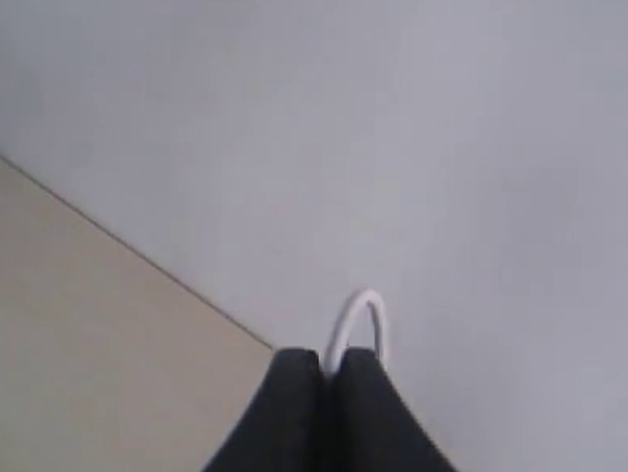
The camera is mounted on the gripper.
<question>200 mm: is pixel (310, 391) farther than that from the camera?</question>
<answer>no</answer>
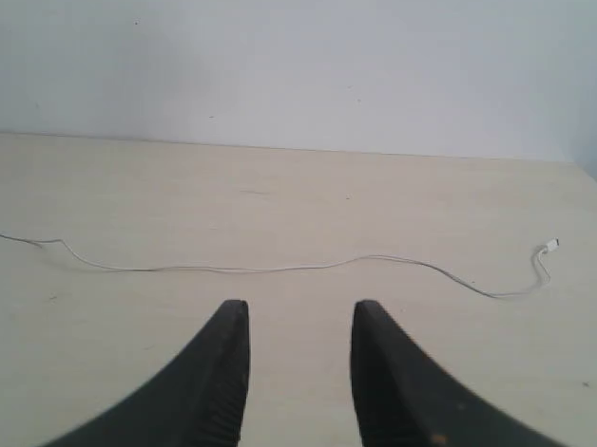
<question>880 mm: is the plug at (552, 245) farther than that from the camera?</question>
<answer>no</answer>
